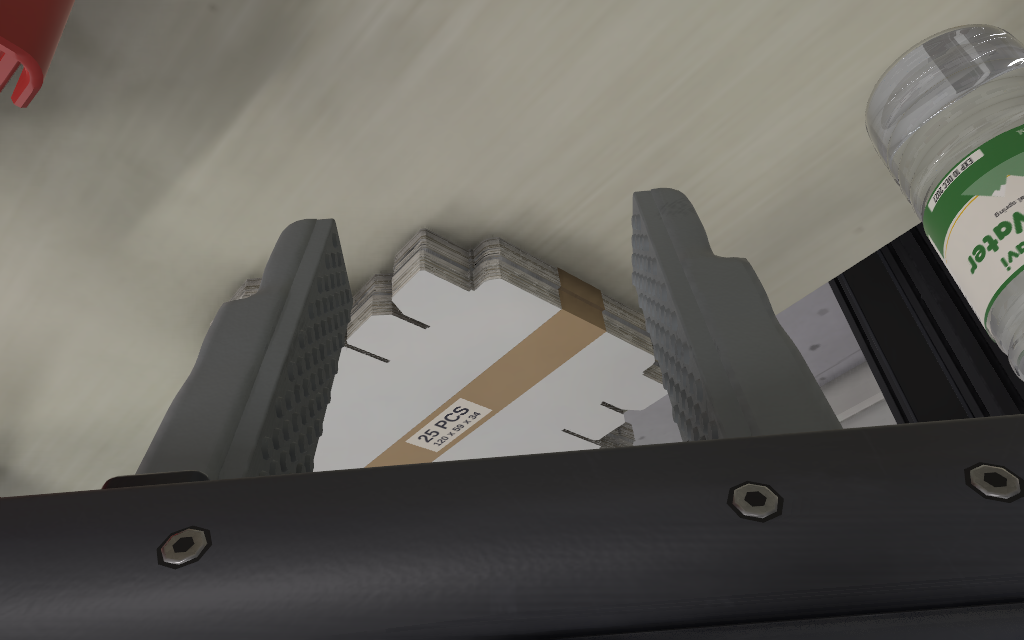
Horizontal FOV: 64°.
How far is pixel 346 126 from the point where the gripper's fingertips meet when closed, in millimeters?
178

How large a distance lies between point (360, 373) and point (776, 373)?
0.315 metres

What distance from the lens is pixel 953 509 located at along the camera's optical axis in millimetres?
68

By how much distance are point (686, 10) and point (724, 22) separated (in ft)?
0.054

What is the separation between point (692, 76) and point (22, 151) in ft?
0.855

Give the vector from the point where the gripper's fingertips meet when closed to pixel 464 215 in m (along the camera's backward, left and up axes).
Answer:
(-0.199, 0.016, 0.032)

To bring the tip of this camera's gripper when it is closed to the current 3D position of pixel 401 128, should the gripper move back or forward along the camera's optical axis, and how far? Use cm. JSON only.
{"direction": "forward", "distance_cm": 15.9}

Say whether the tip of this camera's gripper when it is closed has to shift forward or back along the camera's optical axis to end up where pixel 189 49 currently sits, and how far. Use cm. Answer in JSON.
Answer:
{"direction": "forward", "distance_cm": 12.4}

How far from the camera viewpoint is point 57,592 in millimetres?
69

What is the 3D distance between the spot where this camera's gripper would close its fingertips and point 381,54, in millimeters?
163

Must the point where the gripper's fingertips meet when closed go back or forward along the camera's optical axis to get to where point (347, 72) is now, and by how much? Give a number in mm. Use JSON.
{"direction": "forward", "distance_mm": 138}

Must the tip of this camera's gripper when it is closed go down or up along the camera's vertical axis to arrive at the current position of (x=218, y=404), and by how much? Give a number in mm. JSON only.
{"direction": "down", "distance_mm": 26}

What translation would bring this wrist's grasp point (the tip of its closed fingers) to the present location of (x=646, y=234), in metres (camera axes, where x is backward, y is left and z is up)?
(0.019, -0.029, 0.001)

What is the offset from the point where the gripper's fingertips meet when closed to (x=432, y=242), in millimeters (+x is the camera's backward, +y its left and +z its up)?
(-199, 31, 20)

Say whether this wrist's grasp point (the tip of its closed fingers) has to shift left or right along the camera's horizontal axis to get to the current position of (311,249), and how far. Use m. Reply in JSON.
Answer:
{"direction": "left", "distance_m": 0.032}

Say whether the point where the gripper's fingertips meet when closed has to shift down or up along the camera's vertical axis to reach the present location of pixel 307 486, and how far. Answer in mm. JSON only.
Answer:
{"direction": "down", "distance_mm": 30}

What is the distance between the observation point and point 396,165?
33.6 cm

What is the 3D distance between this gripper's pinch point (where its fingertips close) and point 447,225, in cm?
20.5

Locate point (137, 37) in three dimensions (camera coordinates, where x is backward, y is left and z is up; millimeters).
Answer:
(-282, 130, 98)

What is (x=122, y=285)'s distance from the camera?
0.372 meters
